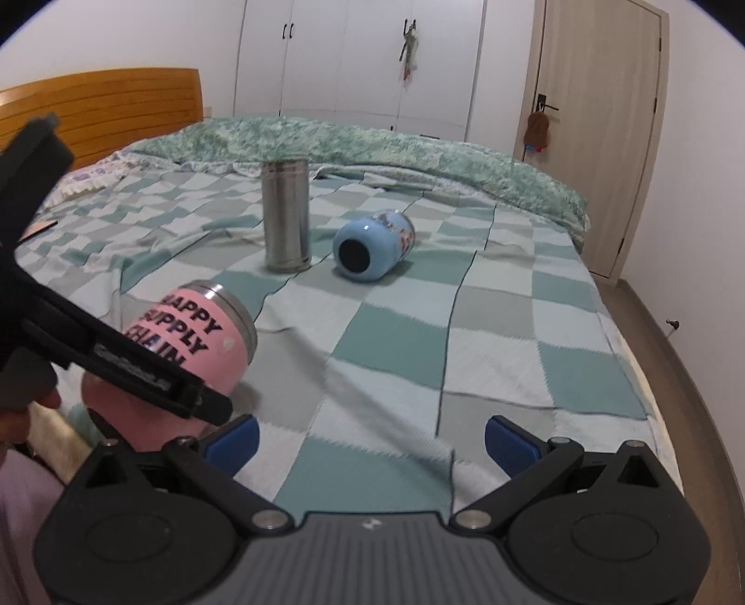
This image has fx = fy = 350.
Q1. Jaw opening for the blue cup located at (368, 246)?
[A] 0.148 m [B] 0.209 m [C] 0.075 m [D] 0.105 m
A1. [C]

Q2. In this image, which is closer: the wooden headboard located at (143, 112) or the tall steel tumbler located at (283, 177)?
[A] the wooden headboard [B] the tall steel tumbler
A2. [B]

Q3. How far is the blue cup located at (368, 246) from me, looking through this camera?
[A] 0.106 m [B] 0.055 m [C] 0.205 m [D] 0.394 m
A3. [D]

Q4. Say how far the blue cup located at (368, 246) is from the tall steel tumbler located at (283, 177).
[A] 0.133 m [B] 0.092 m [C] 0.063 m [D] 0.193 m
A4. [A]

